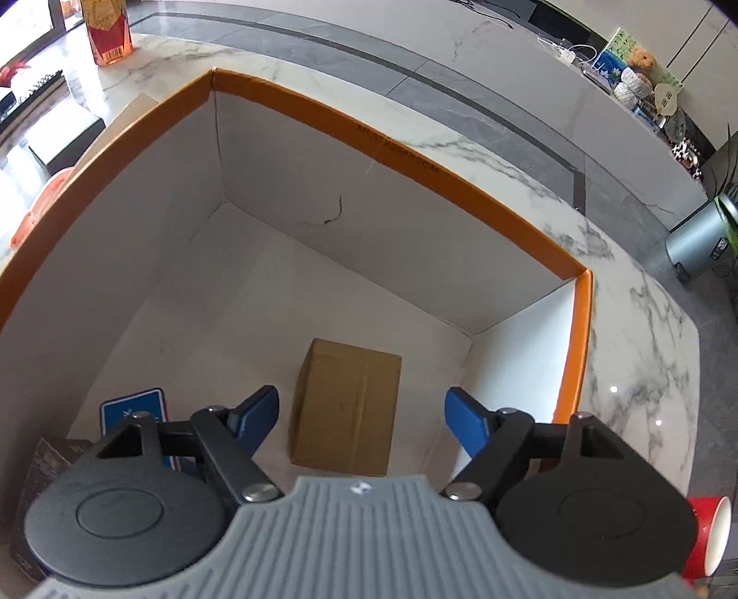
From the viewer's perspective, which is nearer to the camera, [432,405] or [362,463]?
[362,463]

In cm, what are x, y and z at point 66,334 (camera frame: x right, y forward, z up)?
(-14.7, 12.4, -1.2)

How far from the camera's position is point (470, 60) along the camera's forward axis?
1102 millimetres

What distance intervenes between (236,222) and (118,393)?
0.14 meters

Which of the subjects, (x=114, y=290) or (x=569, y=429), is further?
(x=114, y=290)

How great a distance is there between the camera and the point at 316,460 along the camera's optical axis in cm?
13.7

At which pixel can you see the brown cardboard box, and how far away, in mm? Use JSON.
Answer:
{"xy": [346, 405], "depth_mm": 147}

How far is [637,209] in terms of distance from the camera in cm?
113.1

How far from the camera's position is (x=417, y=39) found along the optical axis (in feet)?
3.67

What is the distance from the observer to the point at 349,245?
0.21m

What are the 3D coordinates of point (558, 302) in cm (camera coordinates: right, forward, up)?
(9.8, 15.4, 0.4)

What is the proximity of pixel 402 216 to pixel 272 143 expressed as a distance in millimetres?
78

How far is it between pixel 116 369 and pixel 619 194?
1.67 metres

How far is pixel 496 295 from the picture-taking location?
0.19 metres

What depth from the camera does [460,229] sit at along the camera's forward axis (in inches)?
6.30

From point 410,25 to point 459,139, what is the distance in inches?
49.17

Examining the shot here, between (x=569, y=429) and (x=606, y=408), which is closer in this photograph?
(x=569, y=429)

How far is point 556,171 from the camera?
1.04m
